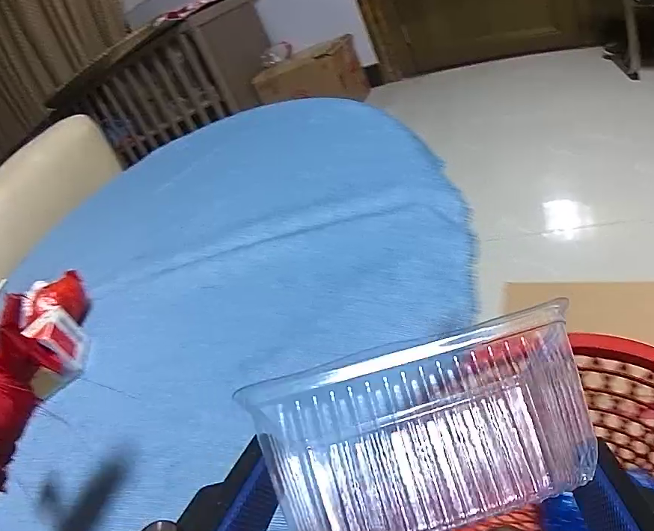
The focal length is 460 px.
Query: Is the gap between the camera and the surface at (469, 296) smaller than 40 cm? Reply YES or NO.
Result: YES
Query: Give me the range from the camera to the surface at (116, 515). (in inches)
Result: 8.6
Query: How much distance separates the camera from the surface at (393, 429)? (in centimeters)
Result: 8.7
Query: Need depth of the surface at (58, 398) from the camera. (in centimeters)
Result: 34.2
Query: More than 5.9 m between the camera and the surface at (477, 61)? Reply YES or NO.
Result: NO
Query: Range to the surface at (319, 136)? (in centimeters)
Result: 49.6
